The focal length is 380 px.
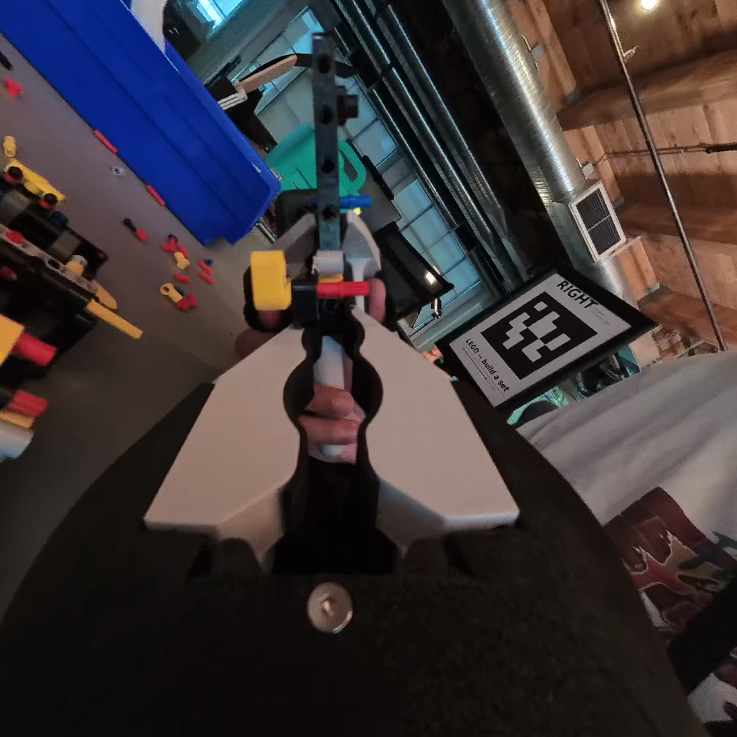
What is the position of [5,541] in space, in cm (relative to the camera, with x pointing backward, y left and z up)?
(-10.9, 11.0, -5.2)

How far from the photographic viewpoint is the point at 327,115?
4.04 inches

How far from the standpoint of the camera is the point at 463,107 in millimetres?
4855

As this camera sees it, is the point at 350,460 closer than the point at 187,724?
No

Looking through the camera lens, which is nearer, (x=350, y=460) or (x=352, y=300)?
(x=352, y=300)

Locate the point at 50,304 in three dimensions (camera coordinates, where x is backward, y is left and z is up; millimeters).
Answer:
(-131, 121, 25)

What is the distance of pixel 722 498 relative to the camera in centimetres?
26.5

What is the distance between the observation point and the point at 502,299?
0.843 meters

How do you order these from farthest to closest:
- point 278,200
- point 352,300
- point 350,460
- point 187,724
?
point 278,200 > point 350,460 > point 352,300 > point 187,724

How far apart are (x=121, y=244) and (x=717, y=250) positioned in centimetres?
429.3

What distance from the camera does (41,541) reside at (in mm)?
117

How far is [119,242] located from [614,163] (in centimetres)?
502.2

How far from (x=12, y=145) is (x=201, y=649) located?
31.3 cm

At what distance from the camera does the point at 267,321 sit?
0.700ft

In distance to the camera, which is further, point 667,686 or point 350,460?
point 350,460

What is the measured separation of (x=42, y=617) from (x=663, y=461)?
0.355 metres

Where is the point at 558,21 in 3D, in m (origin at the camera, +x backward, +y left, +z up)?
(-3.293, -1.660, 3.106)

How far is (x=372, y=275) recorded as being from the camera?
0.204 meters

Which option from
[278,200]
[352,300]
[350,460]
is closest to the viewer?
[352,300]

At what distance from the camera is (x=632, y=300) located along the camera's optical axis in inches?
164.00

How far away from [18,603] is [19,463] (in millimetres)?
101

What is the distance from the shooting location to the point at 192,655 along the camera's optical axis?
0.151 ft
